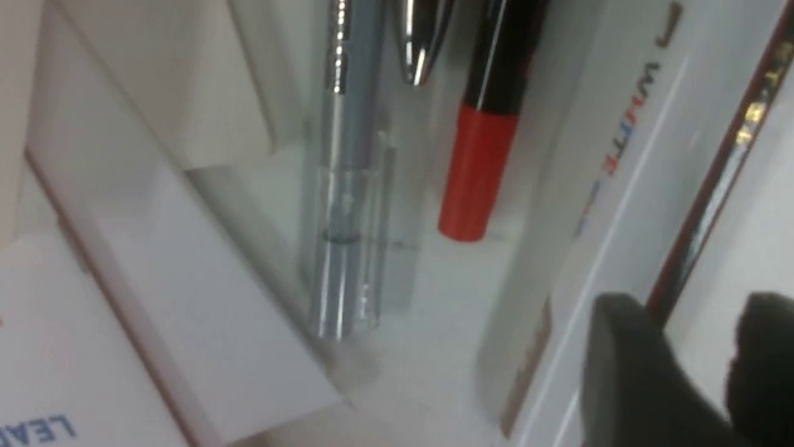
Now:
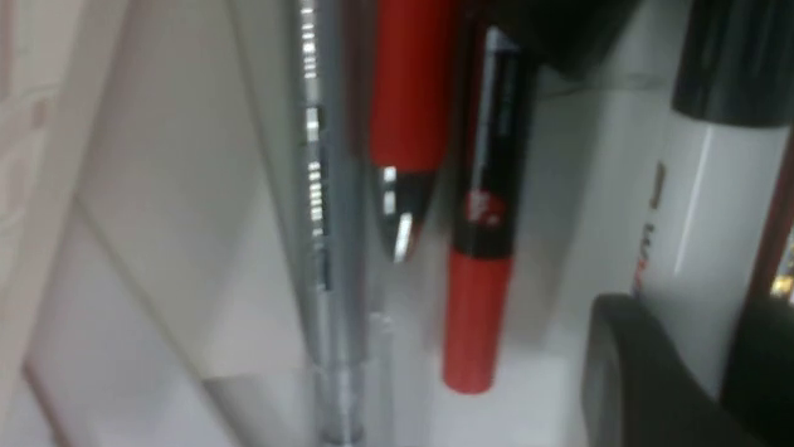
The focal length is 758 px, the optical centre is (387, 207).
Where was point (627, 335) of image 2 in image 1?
on the gripper
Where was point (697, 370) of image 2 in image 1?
on the gripper
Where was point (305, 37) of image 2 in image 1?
out of view
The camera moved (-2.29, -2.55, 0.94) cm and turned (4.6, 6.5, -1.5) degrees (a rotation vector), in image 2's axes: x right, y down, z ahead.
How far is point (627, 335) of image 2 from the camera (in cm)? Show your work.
Match in image 1: it moves with the camera, so can't triangulate
Estimated depth ≈ 9.6 cm
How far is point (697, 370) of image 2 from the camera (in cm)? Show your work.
Match in image 1: it moves with the camera, so can't triangulate
Estimated depth ≈ 8.5 cm
